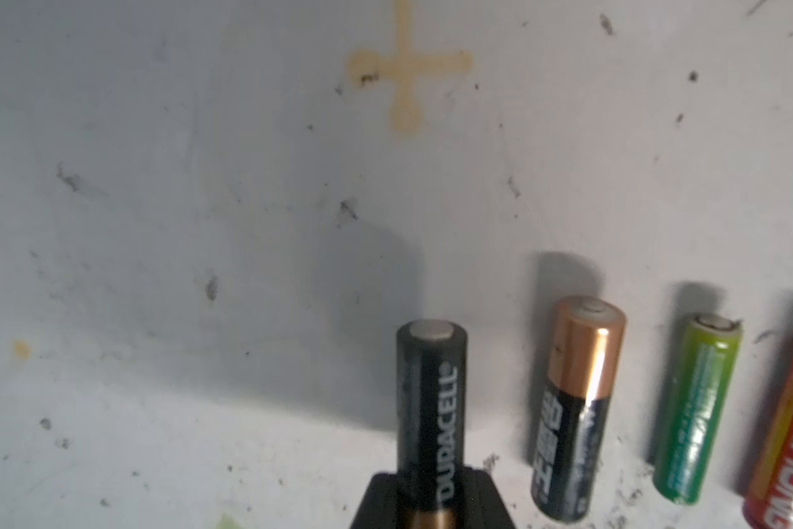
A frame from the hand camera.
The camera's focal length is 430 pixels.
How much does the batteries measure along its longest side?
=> 49 mm
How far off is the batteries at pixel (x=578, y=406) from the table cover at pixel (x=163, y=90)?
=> 105 mm
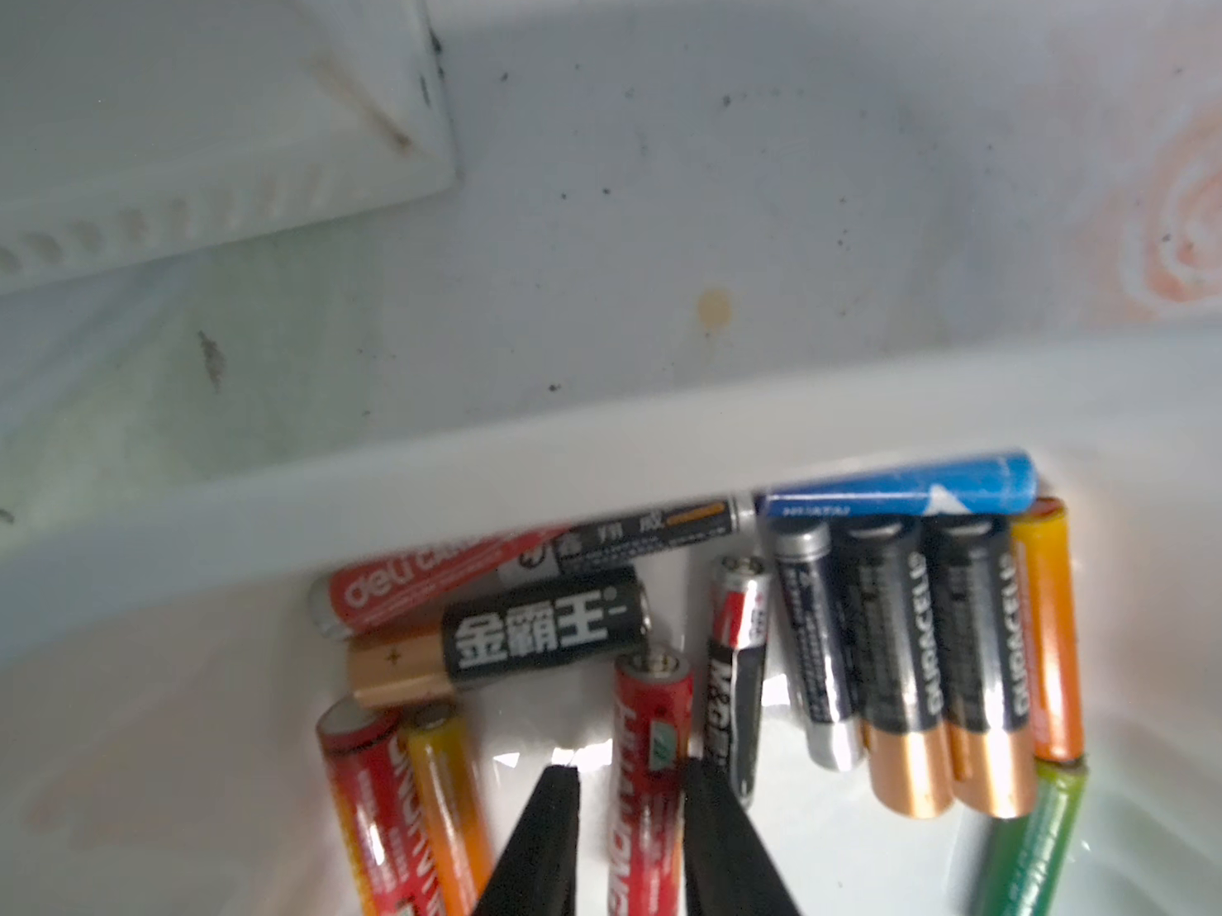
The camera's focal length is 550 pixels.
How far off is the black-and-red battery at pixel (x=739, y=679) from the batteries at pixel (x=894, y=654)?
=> 24 mm
